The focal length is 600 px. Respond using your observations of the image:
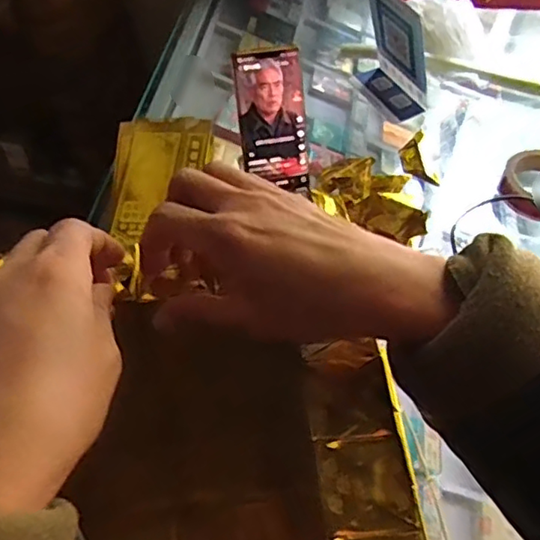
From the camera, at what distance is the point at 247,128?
65.2cm

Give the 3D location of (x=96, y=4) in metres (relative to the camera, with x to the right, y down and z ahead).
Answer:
(-0.328, -0.503, 1.131)

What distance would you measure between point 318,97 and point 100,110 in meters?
0.47

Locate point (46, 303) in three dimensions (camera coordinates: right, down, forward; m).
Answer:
(-0.086, 0.013, 0.230)

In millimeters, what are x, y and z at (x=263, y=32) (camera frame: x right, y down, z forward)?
(-11, -384, 961)

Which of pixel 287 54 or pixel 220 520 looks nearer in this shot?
pixel 220 520

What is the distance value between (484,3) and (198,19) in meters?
0.46

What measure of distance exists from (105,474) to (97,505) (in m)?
0.02

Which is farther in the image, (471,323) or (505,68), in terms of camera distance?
(505,68)

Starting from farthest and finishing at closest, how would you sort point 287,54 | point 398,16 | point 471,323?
1. point 398,16
2. point 287,54
3. point 471,323

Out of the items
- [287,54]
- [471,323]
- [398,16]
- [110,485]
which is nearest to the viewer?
[471,323]

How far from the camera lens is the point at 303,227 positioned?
285 millimetres

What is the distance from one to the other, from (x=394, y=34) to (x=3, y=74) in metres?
0.79

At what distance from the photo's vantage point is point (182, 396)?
52.2 centimetres

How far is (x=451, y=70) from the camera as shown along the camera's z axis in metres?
0.87

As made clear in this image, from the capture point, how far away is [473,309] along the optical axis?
25.4cm

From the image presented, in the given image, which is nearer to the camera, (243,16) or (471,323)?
(471,323)

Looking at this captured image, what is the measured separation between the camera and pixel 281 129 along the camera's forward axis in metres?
0.66

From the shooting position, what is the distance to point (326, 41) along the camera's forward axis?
3.460 feet

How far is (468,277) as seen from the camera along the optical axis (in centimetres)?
26.7

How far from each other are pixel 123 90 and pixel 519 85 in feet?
2.51

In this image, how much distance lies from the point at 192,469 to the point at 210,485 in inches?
0.84

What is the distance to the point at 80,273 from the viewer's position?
25.2 cm
